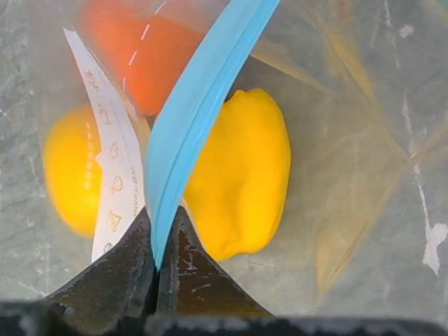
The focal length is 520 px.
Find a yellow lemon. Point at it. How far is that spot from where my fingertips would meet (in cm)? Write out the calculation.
Where the fingertips would meet: pixel (167, 213), depth ≈ 14.9 cm
Yellow lemon: pixel (71, 148), depth ≈ 27.9 cm
Forward = object depth − fingertip depth = 27.9 − 14.9 = 13.0 cm
Right of the fingertips ≈ -5.7 cm
Down from the fingertips ≈ -2.0 cm
Straight-line distance = √(forward² + right² + down²) = √(13.0² + (-5.7)² + (-2.0)²) = 14.3 cm
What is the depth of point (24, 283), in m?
0.37
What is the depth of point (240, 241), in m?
0.28
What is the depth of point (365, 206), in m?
0.33
